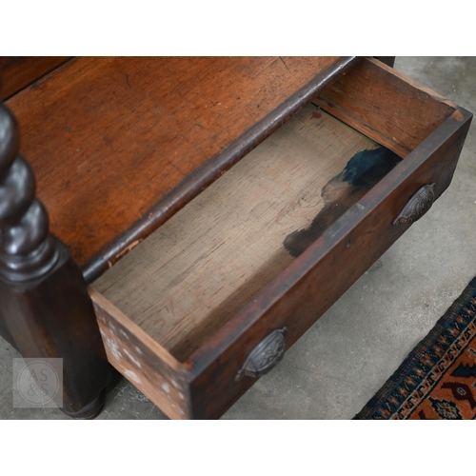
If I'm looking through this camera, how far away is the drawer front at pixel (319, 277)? 1.41 meters
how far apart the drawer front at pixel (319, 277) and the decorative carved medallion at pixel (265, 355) 0.12 meters
